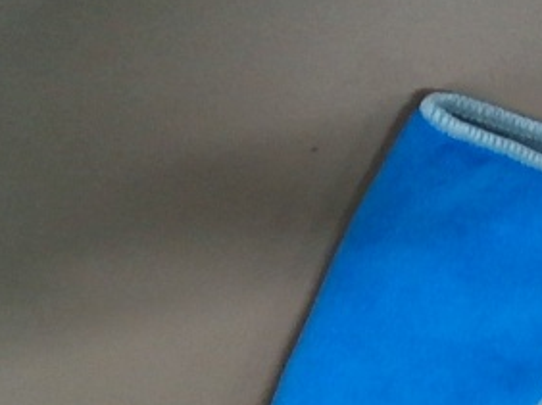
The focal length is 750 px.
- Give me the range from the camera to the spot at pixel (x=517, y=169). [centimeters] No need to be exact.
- 25 centimetres
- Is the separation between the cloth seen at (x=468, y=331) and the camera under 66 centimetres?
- yes
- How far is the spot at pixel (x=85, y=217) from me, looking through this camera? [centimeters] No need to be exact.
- 28 centimetres
